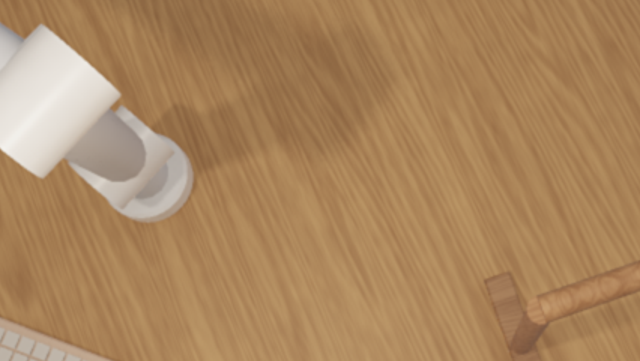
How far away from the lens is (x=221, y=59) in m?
1.35

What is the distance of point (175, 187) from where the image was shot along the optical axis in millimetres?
1288

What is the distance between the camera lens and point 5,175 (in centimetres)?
135.5

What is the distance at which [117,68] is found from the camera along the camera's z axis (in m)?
1.37

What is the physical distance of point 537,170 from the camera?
4.175 feet
